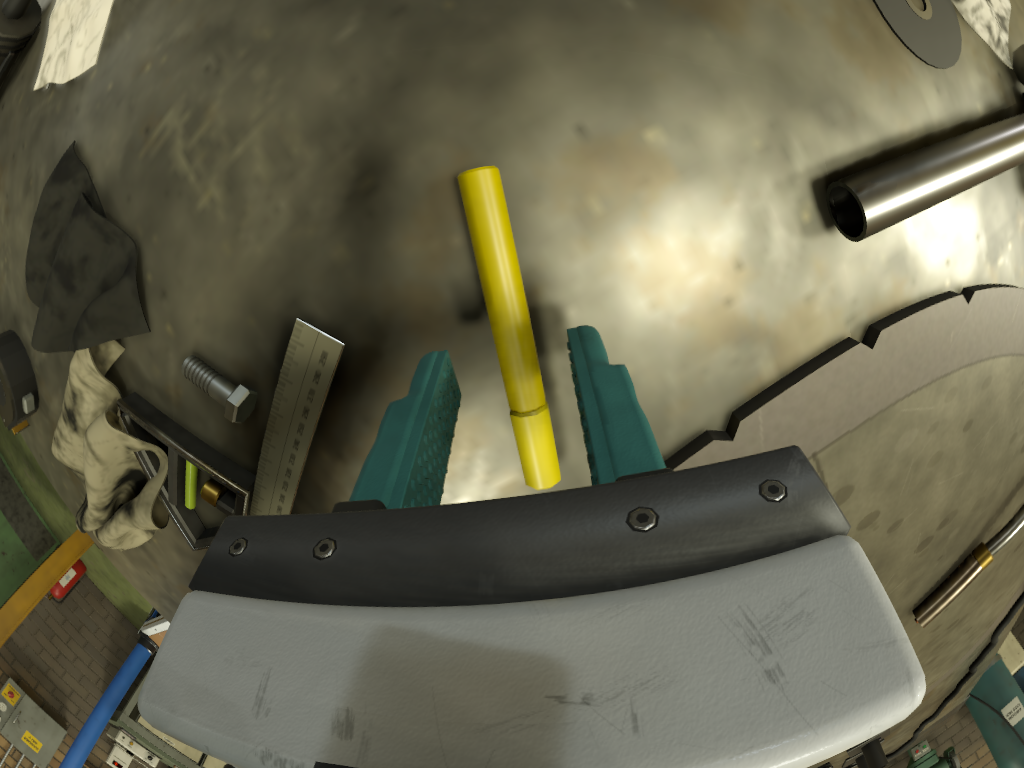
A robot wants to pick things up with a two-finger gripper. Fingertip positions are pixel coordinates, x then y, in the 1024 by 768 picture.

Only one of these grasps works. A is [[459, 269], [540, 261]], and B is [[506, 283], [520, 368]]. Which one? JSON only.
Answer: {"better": "A", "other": "too_narrow"}

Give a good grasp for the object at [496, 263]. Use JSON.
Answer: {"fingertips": [[469, 344], [561, 327]]}

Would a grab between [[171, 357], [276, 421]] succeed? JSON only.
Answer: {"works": false, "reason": "blocked"}

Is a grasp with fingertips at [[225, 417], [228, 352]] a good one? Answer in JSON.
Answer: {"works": true}

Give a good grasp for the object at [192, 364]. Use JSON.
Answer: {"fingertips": [[217, 407], [225, 354]]}

